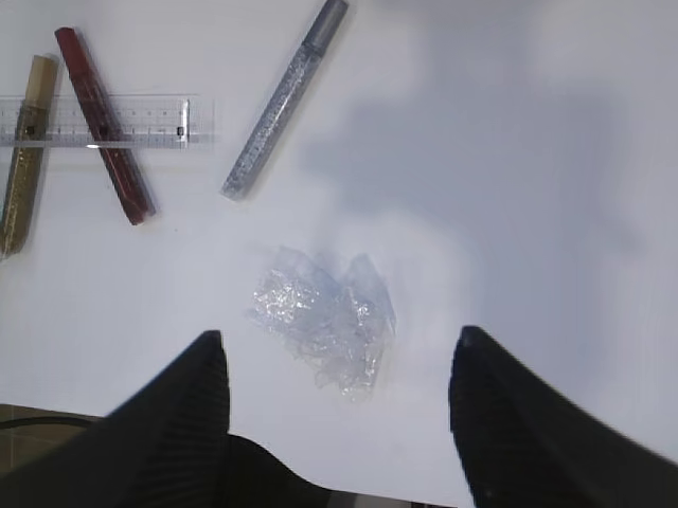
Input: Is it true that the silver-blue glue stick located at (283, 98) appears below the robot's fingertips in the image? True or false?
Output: false
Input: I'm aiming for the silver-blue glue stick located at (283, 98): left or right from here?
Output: left
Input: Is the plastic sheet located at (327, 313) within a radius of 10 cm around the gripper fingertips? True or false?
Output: false
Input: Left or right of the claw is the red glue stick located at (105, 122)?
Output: left
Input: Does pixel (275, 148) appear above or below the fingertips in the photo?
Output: above
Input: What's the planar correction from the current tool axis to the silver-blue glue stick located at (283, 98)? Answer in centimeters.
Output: left by 3 cm; up by 2 cm
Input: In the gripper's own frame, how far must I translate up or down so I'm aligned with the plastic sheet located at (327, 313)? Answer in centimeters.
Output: down by 9 cm
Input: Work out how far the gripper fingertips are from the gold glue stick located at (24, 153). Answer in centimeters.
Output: 29 cm
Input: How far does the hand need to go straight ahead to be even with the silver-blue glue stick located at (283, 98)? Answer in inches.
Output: 8 in
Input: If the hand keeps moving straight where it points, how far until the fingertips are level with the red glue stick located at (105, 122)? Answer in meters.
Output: 0.22 m
